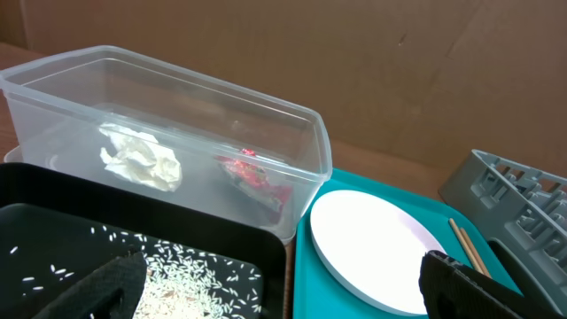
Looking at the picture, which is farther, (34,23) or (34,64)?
(34,23)

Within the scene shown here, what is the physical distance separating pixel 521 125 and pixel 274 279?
670 millimetres

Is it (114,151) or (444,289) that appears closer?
(444,289)

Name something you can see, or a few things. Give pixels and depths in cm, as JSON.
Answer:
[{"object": "tub", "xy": [301, 133], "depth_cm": 43.5}, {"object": "tissue", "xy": [141, 159], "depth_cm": 27.2}, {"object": "chopsticks", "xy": [465, 248], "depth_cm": 42.8}]

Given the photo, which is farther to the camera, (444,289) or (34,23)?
(34,23)

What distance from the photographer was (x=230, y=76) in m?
0.574

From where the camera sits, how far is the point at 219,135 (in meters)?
0.449

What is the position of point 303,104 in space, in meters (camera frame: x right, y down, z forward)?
(0.039, -0.117, 0.603)

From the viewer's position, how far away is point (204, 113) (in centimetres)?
42.9

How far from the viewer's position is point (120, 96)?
1.362 feet

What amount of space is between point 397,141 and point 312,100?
0.219 m

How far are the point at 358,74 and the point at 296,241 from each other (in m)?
0.384

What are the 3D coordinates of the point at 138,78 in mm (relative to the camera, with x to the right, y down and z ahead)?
(-205, -115, 402)

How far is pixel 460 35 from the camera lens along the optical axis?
1.743 ft

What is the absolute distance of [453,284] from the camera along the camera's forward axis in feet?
0.256

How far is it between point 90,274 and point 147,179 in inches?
9.12

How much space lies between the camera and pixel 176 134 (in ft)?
0.834

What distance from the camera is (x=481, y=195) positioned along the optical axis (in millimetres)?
483
